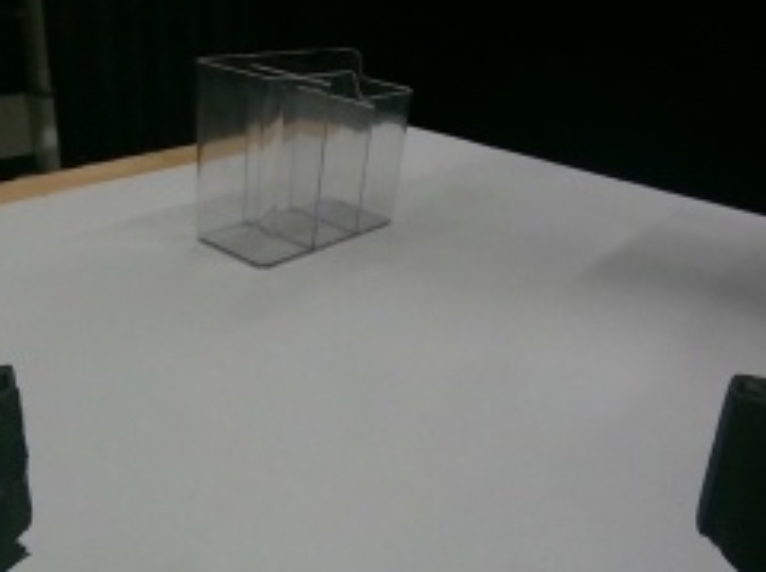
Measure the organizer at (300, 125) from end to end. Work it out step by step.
Real span ~ 12.4 cm
Endpoints: (303, 52), (303, 252)
Span in pixels = 252 - 52 = 200 px
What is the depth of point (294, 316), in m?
0.345
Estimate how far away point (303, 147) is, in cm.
37.6
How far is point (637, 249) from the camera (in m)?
0.465
